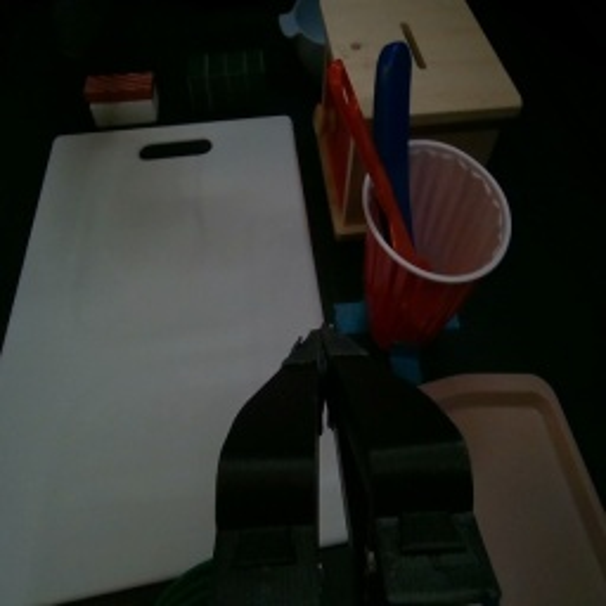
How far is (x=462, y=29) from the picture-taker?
0.344 m

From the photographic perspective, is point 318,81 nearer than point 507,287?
No

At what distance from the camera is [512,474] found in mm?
262

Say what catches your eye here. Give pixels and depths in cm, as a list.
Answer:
- white cutting board [166,330]: 31.3 cm
- wooden box [439,60]: 32.0 cm
- red cup [443,237]: 29.6 cm

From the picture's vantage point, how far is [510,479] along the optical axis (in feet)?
0.854

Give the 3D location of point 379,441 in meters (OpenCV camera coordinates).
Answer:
(0.016, 0.022, 0.078)

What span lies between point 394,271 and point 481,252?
71mm

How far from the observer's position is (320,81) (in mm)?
465

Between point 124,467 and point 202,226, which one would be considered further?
point 202,226

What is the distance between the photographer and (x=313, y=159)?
42.3 centimetres

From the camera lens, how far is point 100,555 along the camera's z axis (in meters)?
0.234

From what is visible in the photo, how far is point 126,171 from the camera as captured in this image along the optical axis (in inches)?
15.94

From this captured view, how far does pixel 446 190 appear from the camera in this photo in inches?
11.06

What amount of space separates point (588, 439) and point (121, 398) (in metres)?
0.354

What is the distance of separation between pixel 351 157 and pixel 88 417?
258 millimetres

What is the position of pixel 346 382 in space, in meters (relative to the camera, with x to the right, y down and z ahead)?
(0.012, 0.016, 0.101)

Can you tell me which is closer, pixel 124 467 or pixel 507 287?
pixel 124 467

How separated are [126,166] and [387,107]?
0.990ft
